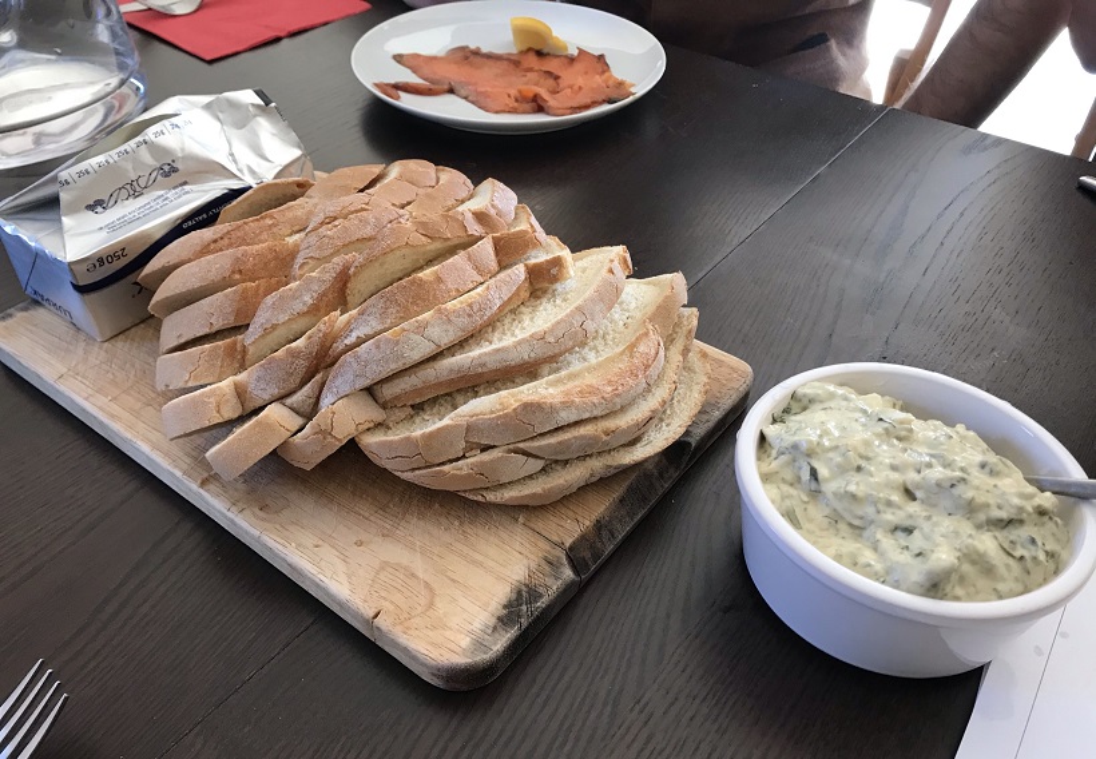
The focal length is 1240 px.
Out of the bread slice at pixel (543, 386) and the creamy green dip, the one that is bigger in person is the bread slice.
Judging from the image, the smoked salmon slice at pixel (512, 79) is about 149 mm long.
